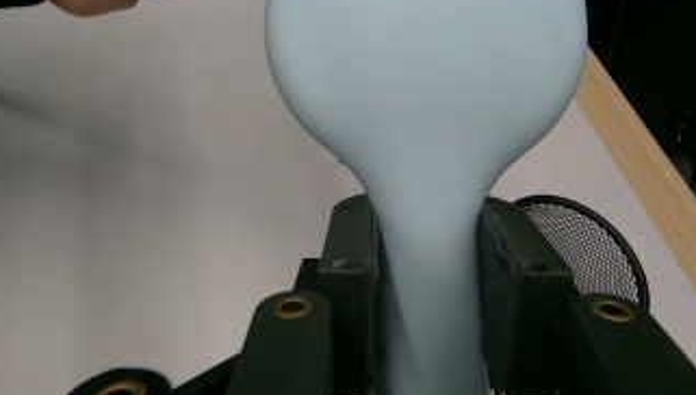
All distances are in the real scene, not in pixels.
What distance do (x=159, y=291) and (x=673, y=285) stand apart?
0.377m

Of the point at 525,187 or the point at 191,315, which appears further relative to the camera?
the point at 525,187

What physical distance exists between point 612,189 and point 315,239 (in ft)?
0.873

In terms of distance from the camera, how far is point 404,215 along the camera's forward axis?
0.092 m

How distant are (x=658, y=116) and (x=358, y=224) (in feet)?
5.041

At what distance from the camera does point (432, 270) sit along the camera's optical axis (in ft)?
0.297

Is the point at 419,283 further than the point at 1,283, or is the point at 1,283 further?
the point at 1,283

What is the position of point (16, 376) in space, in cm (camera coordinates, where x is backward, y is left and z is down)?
(-25.8, 17.5, 9.5)

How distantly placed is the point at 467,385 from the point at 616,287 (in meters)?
0.203

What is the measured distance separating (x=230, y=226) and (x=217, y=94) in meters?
0.121

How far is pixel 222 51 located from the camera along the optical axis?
41.0 centimetres

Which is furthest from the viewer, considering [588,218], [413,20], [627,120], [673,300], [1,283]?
[627,120]

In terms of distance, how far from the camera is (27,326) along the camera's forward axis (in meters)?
0.272

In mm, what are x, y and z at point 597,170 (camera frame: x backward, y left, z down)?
(-409, -224, -24)

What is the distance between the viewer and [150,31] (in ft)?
1.334

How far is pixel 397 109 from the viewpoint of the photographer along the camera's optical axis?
0.287 ft

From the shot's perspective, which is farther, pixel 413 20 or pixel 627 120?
pixel 627 120

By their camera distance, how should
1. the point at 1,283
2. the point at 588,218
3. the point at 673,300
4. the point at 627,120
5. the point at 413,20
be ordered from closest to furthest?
the point at 413,20, the point at 588,218, the point at 1,283, the point at 673,300, the point at 627,120

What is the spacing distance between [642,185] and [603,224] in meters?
0.209

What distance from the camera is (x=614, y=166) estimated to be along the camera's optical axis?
414 millimetres

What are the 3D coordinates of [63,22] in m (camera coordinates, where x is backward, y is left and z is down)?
(-0.394, 0.230, -0.142)

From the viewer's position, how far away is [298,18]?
0.280ft

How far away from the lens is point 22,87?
355 millimetres
